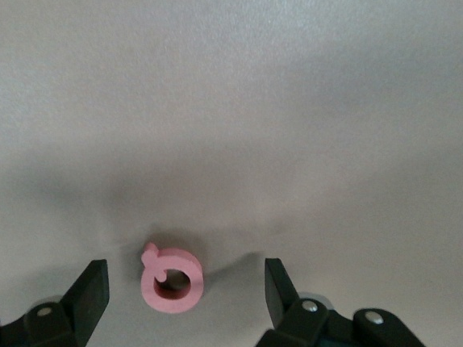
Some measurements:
Q1. How far is the pink letter seen at (x=173, y=280) from my fingertips in m? Number only.
A1. 0.010

